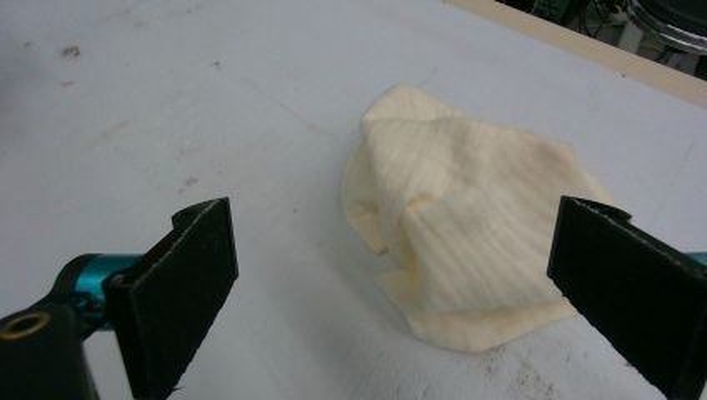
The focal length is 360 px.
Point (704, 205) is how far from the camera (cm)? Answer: 24.7 cm
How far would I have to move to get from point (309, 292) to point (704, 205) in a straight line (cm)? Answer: 27.4 cm
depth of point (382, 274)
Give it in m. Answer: 0.220 m
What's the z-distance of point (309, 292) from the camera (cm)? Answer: 21.4 cm
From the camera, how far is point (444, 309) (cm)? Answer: 16.5 cm
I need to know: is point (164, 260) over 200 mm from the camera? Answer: no
